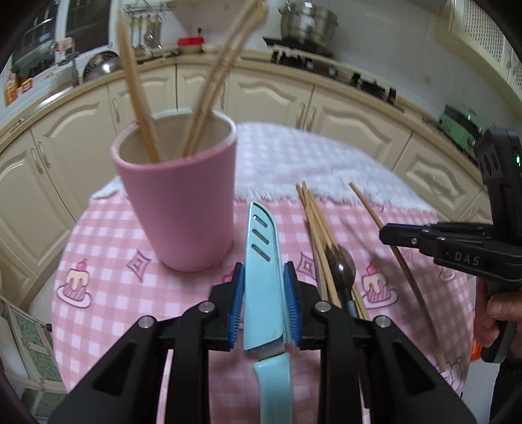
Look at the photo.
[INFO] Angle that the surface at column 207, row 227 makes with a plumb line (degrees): 2
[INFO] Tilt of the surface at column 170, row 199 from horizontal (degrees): 89
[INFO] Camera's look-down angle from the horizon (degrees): 48
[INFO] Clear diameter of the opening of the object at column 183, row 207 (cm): 7.4
